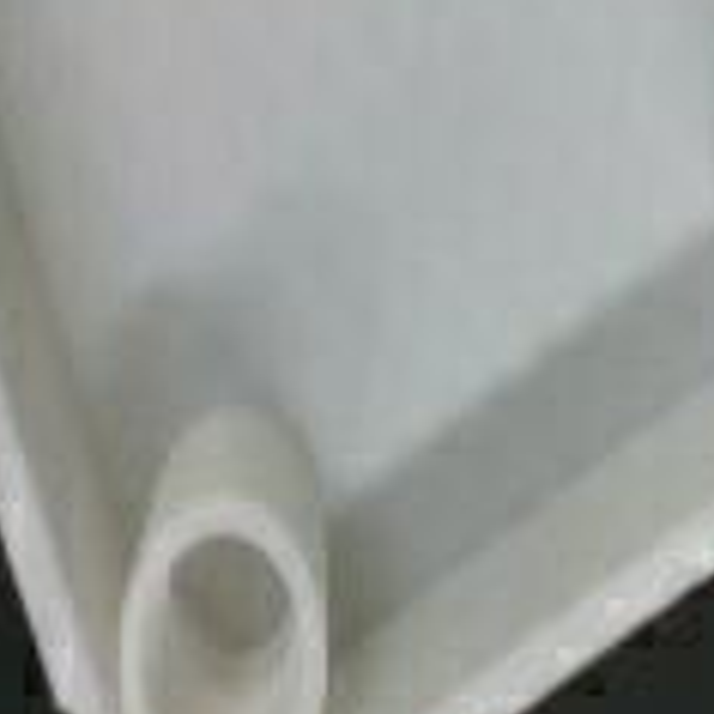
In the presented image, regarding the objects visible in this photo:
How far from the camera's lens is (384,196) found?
16.9 cm

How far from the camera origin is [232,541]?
0.18m

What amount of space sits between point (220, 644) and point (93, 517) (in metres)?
0.03

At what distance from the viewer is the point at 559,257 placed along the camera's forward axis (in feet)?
0.56

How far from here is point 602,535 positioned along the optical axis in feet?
0.54

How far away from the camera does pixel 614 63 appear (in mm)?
166

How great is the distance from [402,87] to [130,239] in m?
0.05

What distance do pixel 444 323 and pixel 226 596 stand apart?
0.05 meters

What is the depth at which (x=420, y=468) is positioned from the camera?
17.8 cm

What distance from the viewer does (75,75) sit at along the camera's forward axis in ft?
0.54

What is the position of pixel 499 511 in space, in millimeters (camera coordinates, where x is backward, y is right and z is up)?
(-179, 27, -16)

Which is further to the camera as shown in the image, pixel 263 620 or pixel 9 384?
pixel 263 620

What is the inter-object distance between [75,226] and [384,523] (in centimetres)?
6.3

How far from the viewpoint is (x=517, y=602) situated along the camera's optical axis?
6.49 inches

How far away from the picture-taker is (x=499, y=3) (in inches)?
6.45

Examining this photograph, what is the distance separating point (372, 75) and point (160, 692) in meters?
0.07

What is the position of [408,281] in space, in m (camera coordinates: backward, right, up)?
(-0.172, 0.009, 0.008)

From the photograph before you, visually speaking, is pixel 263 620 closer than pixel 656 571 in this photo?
No

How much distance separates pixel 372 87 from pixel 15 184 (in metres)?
0.06

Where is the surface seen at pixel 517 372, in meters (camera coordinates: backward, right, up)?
(-0.175, 0.030, -0.002)

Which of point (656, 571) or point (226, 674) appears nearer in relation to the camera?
point (656, 571)
